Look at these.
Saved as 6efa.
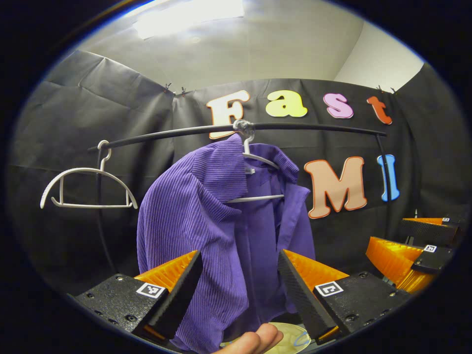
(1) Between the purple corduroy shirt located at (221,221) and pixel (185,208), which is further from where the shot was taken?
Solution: purple corduroy shirt located at (221,221)
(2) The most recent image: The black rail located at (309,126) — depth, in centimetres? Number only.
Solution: 32.0
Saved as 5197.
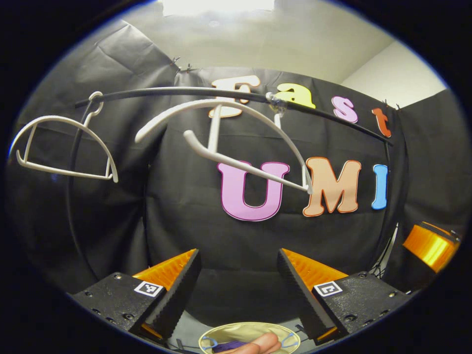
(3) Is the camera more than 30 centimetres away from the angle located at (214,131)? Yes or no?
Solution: No
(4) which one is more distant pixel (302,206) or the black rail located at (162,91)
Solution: pixel (302,206)
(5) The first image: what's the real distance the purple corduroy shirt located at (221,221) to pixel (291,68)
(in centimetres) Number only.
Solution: 246.2
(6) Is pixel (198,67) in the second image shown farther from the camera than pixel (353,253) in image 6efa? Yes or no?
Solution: Yes
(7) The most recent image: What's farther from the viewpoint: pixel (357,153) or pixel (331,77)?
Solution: pixel (331,77)
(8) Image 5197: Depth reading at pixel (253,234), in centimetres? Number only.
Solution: 61.3
